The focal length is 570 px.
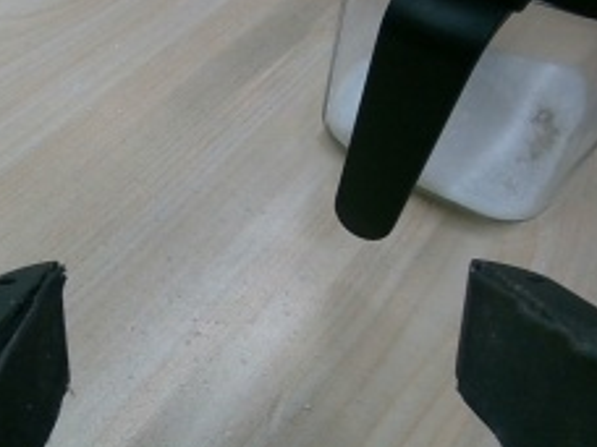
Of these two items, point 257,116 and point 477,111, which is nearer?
point 477,111

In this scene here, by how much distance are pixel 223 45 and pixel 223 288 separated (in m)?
0.104

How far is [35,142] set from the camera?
6.99 inches

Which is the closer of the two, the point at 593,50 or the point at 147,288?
the point at 593,50

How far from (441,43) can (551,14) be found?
0.091ft

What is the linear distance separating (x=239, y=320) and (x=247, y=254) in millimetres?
21

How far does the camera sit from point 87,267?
0.153 meters

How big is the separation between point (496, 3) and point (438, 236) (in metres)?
0.076

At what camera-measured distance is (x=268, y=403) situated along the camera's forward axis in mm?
136

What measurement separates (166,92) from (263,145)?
41 millimetres

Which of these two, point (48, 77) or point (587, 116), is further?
point (48, 77)

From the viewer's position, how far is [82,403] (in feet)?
0.428

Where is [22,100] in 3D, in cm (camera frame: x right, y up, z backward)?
(-9.6, 4.3, -18.8)

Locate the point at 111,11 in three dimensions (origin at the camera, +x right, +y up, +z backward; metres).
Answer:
(-0.074, 0.084, -0.222)

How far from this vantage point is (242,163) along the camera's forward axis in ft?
0.592

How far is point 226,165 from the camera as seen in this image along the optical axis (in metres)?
0.179

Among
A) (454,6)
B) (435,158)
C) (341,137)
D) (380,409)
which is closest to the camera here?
(454,6)

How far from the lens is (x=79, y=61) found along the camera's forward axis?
0.665 ft

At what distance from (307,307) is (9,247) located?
8.7 centimetres

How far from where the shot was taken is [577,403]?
0.247ft

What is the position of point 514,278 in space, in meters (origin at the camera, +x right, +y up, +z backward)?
(0.033, -0.009, -0.093)

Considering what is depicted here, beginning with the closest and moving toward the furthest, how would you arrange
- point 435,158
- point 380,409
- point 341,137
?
1. point 380,409
2. point 435,158
3. point 341,137

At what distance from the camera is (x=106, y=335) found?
141 millimetres
